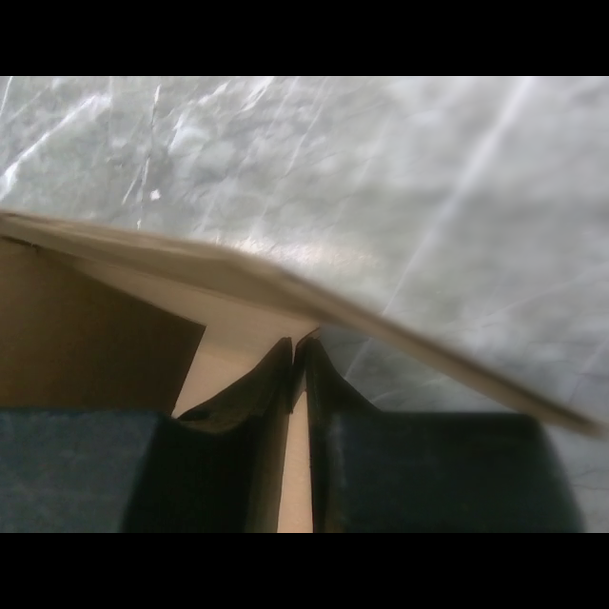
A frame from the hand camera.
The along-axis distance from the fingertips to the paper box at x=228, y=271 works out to 6 cm.
